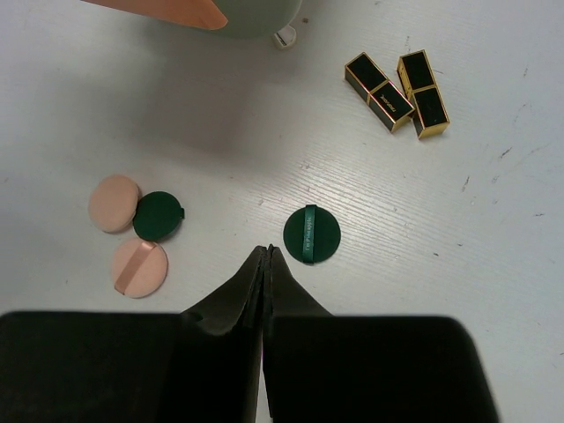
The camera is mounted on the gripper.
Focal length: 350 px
how wide would u say the dark green disc at (159, 215) is
=> Approximately 5.1 cm.
Report the depth value at the plain pink disc at (115, 198).
=> Roughly 34.9 cm from the viewpoint.
